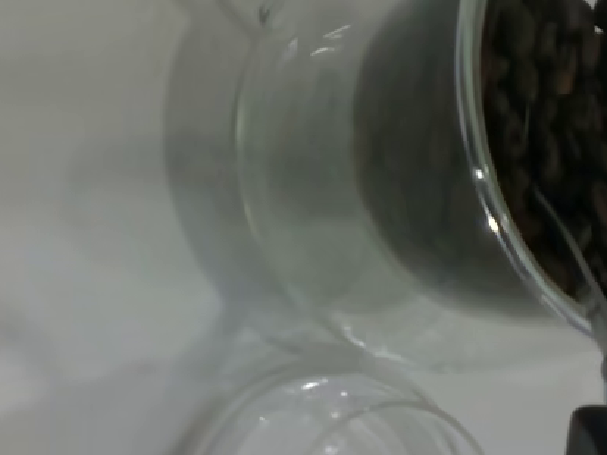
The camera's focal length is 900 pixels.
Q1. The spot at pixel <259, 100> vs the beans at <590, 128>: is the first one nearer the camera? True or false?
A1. False.

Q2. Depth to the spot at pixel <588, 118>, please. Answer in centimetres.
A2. Around 17.7 cm.

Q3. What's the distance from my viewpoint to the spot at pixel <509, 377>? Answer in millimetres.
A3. Around 266 mm.

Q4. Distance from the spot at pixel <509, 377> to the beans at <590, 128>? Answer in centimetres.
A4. Around 10.9 cm.

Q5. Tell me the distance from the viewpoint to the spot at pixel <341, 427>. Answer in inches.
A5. Around 8.8 in.

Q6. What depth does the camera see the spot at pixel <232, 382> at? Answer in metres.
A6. Around 0.208 m.

